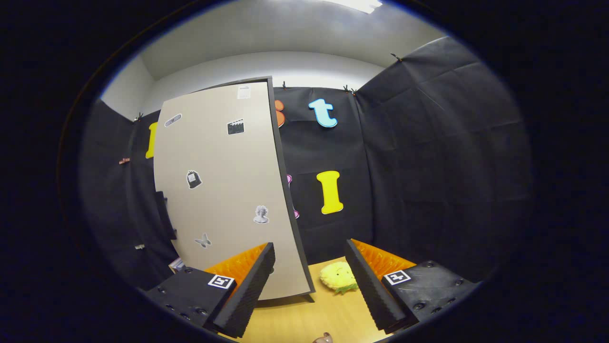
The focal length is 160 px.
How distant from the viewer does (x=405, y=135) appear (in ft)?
2.234

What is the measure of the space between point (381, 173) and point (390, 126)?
33.3 cm

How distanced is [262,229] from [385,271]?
0.848 feet

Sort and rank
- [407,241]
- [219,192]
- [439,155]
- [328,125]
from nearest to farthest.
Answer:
[219,192]
[439,155]
[407,241]
[328,125]

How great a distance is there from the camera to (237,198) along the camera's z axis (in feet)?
0.918

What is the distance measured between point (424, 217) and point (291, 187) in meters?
0.751

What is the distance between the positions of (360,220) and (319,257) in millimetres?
382

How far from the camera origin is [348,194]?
0.944 metres

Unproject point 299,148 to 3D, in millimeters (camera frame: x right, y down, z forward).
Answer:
(-55, -193, 894)

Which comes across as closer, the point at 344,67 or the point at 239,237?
the point at 239,237

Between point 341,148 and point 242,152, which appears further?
point 341,148

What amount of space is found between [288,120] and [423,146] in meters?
0.772

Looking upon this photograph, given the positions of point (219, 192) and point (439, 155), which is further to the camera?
point (439, 155)

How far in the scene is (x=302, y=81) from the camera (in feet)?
3.065

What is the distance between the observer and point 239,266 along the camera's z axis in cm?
9.3

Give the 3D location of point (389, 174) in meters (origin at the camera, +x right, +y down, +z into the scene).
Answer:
(0.474, -0.024, 0.821)

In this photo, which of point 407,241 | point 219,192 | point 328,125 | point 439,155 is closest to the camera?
point 219,192

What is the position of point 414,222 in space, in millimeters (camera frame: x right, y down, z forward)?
(564, 275, 661)

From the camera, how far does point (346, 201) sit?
93.9 cm

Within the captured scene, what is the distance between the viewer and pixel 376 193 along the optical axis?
3.078 ft

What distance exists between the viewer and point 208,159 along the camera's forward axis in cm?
26.8

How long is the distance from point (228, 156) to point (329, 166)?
2.326ft

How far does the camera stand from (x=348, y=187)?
0.946m
